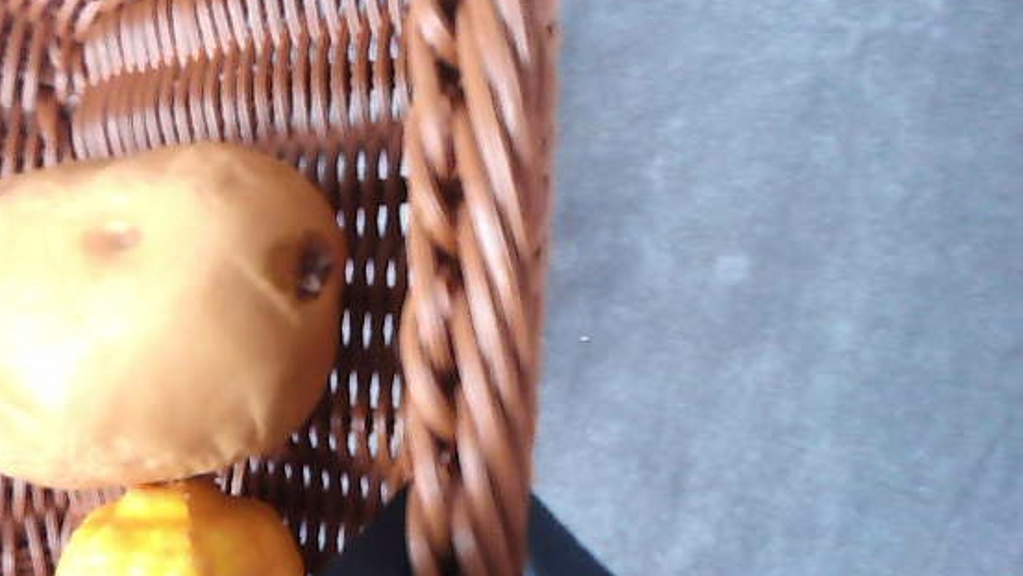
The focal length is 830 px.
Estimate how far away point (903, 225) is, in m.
0.256
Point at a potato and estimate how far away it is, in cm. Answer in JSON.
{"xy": [110, 321], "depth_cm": 13.0}
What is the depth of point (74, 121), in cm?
22.5
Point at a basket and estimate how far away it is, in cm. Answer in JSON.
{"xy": [359, 32], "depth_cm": 17.9}
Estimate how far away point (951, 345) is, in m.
0.242
